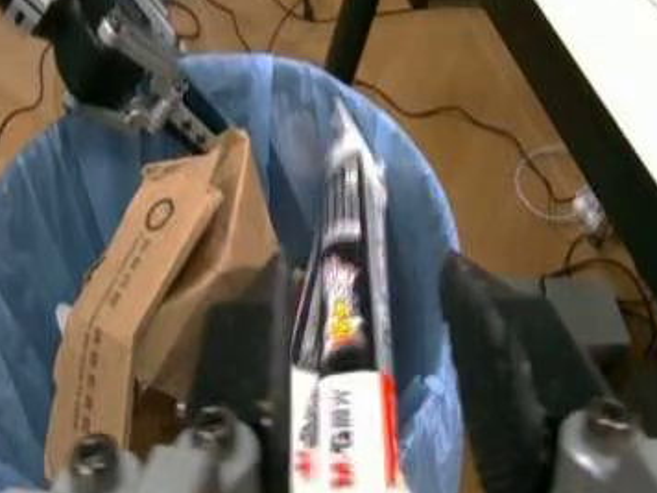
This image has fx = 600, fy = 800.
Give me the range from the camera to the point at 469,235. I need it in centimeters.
138.5 cm
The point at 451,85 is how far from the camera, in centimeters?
168.6 cm
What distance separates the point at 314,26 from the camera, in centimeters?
172.6 cm
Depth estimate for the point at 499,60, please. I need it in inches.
70.3 in
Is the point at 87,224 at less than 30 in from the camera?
yep
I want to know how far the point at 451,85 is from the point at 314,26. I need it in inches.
15.9 in
